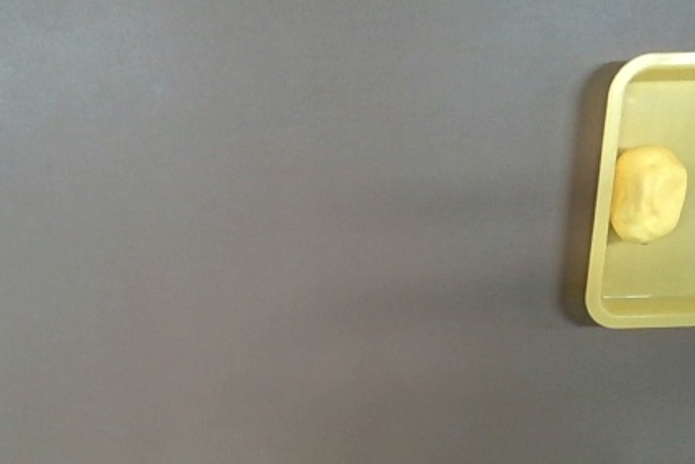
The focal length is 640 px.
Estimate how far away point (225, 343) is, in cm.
66.9
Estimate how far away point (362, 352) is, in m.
0.670
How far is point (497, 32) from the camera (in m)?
0.587
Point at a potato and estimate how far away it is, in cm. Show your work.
Pixel: (648, 194)
Opposite edges: (648, 145), (648, 241)
Size in the image = 241 - 145 = 96 px
True size: about 9.0 cm
Depth = focal length * true size / size in the image = 640 * 9.0 / 96 = 60.0 cm
